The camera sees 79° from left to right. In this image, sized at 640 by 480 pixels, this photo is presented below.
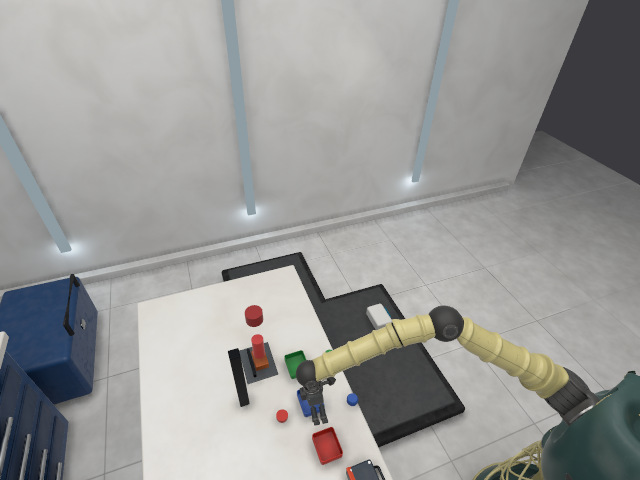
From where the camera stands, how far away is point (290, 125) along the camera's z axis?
9.706 feet

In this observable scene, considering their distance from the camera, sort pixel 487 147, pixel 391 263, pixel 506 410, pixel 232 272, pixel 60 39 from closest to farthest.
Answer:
1. pixel 60 39
2. pixel 506 410
3. pixel 232 272
4. pixel 391 263
5. pixel 487 147

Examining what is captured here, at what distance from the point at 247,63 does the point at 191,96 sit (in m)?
0.432

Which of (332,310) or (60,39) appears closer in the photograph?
(60,39)

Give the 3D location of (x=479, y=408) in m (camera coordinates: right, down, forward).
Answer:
(0.991, 1.046, 2.403)

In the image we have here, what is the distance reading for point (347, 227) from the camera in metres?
3.730

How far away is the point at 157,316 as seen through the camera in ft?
6.408

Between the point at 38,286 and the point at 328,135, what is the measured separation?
7.595 ft

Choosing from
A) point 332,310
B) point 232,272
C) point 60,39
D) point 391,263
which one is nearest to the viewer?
point 60,39

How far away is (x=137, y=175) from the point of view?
2.773 metres

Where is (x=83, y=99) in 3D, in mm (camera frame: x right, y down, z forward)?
(-1442, -856, 2359)

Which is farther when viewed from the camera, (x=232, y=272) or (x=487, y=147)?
(x=487, y=147)

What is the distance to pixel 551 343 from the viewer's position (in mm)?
2780

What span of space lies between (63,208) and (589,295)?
407.2 centimetres

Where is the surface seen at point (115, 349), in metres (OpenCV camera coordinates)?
(-1.404, 0.752, 2.657)

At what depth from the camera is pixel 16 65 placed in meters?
2.142

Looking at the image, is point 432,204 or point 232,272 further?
point 432,204

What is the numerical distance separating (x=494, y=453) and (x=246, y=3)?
119.06 inches

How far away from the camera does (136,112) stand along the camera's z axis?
8.239 feet

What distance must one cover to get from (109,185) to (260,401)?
1.980 m

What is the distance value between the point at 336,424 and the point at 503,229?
291.6cm

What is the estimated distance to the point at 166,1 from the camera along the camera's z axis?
2.205 m

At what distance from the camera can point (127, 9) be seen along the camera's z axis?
216.4 centimetres
